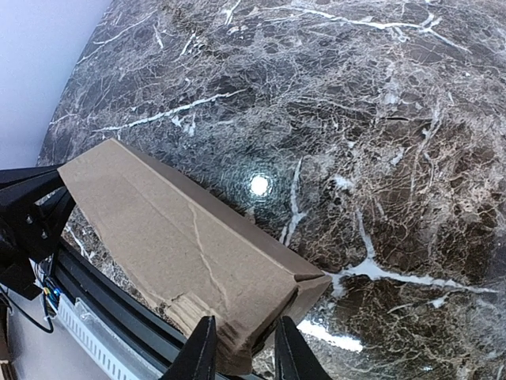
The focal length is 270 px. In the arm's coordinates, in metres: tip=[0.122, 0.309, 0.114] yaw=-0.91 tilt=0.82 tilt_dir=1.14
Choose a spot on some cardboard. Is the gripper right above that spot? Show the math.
Cardboard: pixel (192, 255)
Where the gripper would land: (246, 328)
Gap right in the image: about -0.029 m
Gap up in the image: about 0.028 m
Image right, in the arm's axes = (cos(yaw), sin(yaw)) = (cos(-0.91), sin(-0.91)) = (0.614, -0.790)
Image up, in the arm's axes = (-sin(yaw), cos(yaw)) = (0.790, 0.614)
Move = gap right * image right + gap up * image up = -0.029 * (0.614, -0.790) + 0.028 * (0.790, 0.614) = (0.004, 0.040) m
Goal = tip + move = (0.122, 0.309) + (0.004, 0.040) = (0.126, 0.349) m
Distance to move = sqrt(0.004^2 + 0.040^2) = 0.040 m
Lined up (within 0.02 m)? 0.040 >= 0.02, so no
